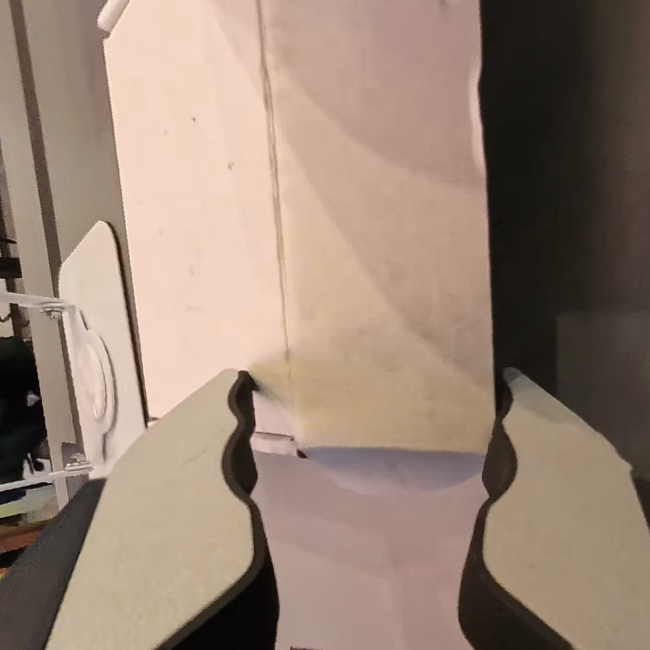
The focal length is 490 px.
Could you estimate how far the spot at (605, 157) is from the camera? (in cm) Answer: 11.9 cm
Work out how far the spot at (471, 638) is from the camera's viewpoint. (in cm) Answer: 6.6 cm
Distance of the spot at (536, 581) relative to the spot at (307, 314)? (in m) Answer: 0.083 m
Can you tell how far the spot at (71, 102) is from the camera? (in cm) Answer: 43.7 cm
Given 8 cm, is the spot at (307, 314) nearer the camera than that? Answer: No
